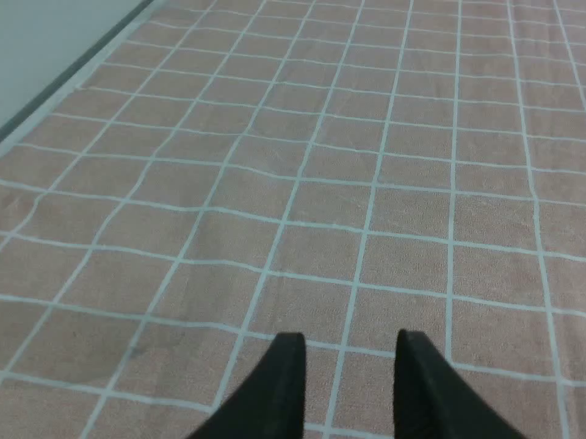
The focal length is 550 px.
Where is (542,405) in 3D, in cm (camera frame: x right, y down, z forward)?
(10.4, 7.8, 22.4)

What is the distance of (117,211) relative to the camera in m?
0.320

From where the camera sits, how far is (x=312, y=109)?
0.398 meters

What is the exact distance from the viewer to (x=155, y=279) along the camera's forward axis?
0.924 feet

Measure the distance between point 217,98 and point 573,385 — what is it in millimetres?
300

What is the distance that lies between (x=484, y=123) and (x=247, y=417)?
34.5 cm

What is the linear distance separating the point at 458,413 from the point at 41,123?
378 millimetres

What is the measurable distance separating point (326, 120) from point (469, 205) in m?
0.123

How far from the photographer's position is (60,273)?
28.6cm

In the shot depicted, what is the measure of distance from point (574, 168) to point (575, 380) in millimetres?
160

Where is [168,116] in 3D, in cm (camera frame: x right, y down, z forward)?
(-8.7, -7.2, 39.4)

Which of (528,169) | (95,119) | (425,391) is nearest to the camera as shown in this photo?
(425,391)

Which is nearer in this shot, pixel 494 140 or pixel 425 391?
pixel 425 391

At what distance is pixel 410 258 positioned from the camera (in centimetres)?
28.7

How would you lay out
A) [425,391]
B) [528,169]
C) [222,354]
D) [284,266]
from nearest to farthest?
[425,391], [222,354], [284,266], [528,169]

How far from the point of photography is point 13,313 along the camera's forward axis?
0.880ft

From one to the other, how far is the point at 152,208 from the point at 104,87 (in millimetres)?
153

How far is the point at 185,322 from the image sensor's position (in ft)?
0.856

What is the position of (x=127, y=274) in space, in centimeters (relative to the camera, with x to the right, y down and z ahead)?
(-8.3, 2.8, 28.5)

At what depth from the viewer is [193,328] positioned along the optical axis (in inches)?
10.14

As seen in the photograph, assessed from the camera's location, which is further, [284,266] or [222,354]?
[284,266]

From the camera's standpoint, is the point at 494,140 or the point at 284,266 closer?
the point at 284,266

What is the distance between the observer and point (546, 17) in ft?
1.683
